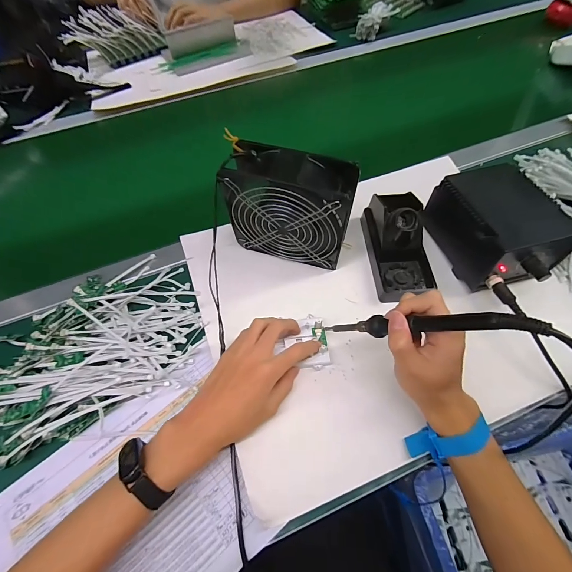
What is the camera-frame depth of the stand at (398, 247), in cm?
40.3
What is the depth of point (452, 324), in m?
0.263
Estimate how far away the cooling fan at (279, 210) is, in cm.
37.8
